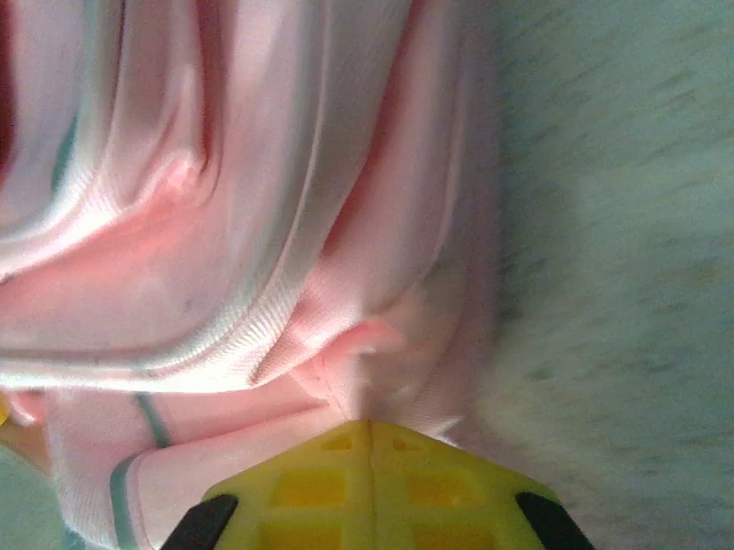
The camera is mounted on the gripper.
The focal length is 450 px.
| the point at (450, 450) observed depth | 0.076 meters |
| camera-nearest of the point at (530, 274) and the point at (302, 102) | the point at (302, 102) |
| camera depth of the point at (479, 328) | 0.119 meters |
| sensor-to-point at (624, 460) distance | 0.105 meters |
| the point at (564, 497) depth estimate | 0.113 meters |
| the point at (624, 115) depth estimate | 0.105 meters |
